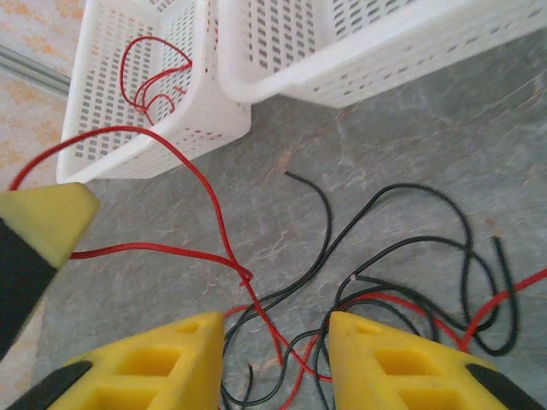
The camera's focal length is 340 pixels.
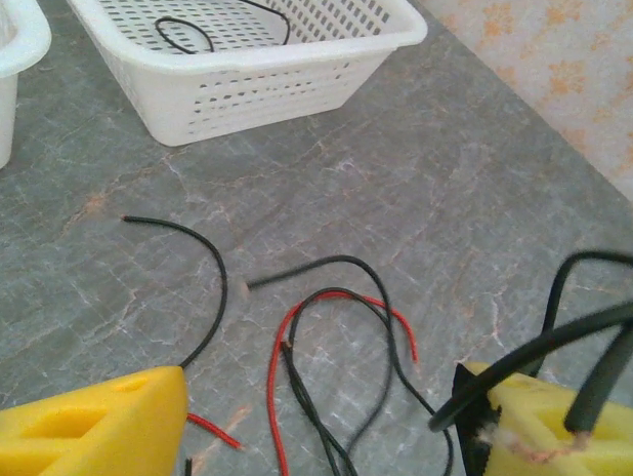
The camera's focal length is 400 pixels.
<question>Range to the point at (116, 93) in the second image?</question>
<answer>32.9 centimeters.</answer>
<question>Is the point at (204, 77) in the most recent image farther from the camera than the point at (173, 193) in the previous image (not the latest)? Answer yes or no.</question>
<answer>No.</answer>
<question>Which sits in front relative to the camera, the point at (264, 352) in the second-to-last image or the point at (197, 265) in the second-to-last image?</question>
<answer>The point at (264, 352) in the second-to-last image.</answer>
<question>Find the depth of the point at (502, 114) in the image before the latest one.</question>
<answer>21.4 centimeters.</answer>
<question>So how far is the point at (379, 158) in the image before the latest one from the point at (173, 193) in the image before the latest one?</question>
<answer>26.9 centimeters.</answer>
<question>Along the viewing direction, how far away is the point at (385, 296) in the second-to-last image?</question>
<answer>23.3 centimeters.</answer>
